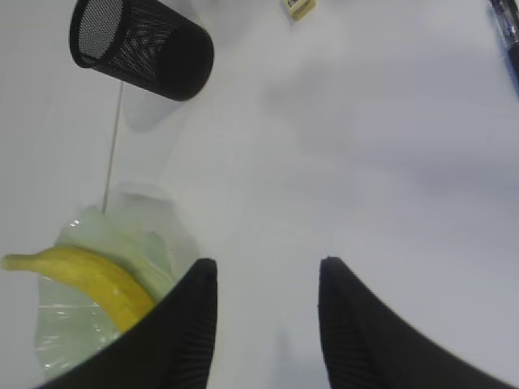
(1) Which way, right or left, should the banana at pixel [82, 279] be pushed, as seen from the camera, to bring it to the middle of the picture?
1) right
2) left
Solution: 1)
(2) Suppose the image is mirrored across its vertical midline. Is the pale green plate at pixel [154, 236] then right or left of centre?
1) left
2) right
Solution: 2)
